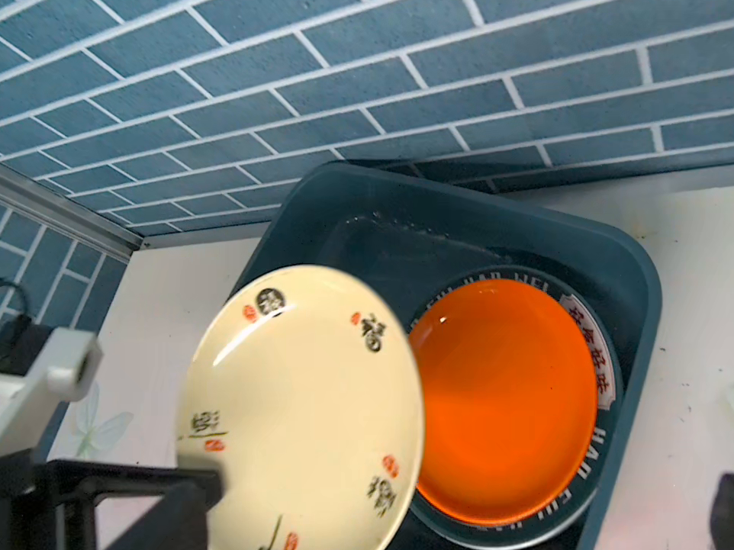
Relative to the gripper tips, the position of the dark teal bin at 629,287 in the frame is higher.
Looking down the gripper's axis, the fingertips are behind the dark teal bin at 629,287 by 22.7 centimetres.
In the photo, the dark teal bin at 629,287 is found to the right of the gripper.
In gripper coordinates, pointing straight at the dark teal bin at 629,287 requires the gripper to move down.
